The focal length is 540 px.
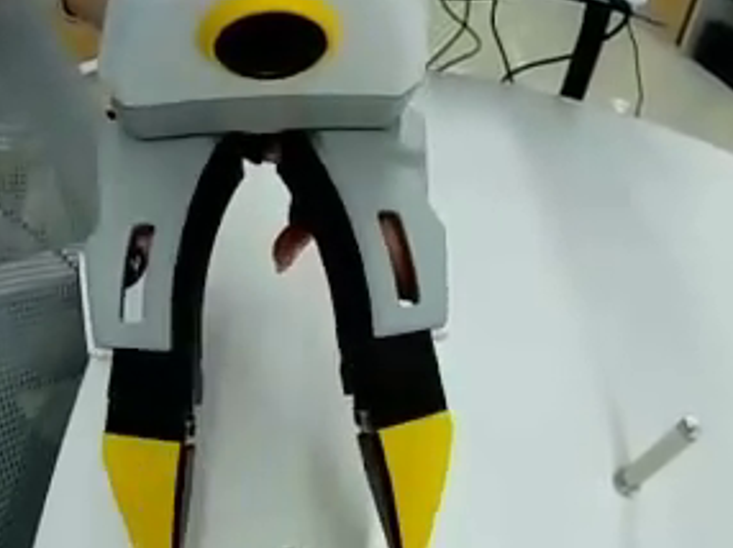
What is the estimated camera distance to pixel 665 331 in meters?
0.321

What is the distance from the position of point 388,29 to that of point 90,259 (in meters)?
0.091

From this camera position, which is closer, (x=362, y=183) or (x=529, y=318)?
(x=362, y=183)

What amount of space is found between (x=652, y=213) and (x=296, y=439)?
358 mm

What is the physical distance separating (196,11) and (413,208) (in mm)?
79

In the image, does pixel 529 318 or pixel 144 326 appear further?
pixel 529 318

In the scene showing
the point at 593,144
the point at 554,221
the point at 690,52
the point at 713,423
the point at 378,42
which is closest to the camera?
the point at 378,42

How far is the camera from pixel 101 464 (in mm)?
205

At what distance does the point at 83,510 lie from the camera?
18.9 cm

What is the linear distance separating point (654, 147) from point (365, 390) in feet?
1.718

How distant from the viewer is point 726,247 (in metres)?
0.415

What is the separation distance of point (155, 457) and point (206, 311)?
0.506 feet

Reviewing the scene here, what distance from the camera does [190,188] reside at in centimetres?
13.5

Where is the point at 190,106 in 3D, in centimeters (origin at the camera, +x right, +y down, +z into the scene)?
(-4.0, -4.1, 12.0)

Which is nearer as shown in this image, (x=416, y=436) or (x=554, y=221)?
(x=416, y=436)

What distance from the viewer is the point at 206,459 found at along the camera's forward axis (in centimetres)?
21.6

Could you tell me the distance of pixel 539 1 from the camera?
12.147ft

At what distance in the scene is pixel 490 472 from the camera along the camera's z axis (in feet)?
0.765

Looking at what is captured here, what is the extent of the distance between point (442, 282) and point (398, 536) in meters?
0.070

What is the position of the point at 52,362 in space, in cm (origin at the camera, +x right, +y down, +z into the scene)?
(-16.7, 4.4, 25.4)

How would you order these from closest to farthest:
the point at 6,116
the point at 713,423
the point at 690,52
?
1. the point at 6,116
2. the point at 713,423
3. the point at 690,52

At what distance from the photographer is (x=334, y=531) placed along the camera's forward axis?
0.203m

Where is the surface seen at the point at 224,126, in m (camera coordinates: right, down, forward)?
(-0.035, -0.038, 0.132)
